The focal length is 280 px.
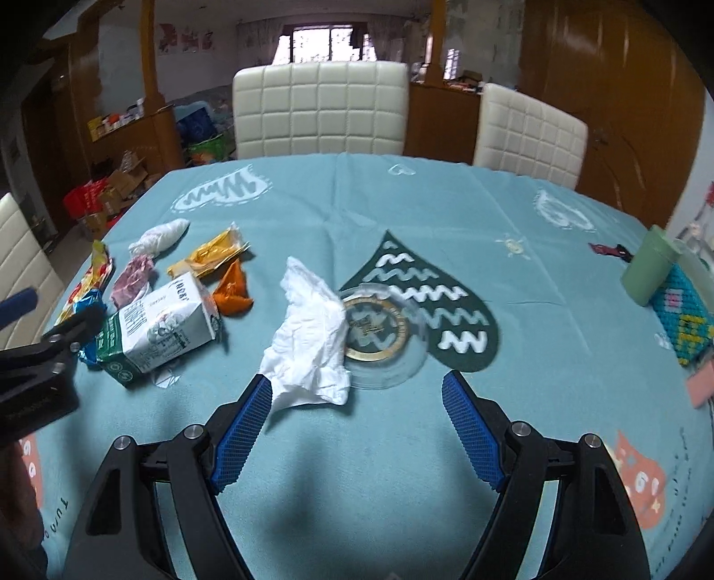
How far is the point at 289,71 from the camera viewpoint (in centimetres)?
43.2

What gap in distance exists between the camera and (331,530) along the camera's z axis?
0.117 metres

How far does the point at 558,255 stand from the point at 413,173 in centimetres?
26.7

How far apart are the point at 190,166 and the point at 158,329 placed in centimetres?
267.8

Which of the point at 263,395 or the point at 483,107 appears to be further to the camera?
the point at 483,107

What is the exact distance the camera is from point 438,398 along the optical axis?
176mm

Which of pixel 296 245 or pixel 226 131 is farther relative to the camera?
pixel 226 131

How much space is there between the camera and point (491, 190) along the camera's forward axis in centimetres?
40.7

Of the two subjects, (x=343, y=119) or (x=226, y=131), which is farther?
(x=226, y=131)

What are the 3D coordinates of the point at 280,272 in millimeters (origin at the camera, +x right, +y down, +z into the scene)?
(-71, -28, 249)

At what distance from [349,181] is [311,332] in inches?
11.46

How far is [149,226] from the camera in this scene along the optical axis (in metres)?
0.311

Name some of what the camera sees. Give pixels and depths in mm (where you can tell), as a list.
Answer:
- crumpled white tissue (311, 338): 171 mm
- green cup (650, 268)
- orange scrap (233, 290): 214 mm
- clear round lid (379, 334)

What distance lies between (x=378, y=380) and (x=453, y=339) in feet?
0.231

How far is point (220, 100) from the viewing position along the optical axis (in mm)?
3033

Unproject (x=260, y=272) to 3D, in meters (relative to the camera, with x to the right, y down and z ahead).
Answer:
(-0.091, -0.029, 0.249)

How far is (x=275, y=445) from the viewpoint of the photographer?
15.1cm

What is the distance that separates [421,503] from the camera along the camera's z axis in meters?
0.129
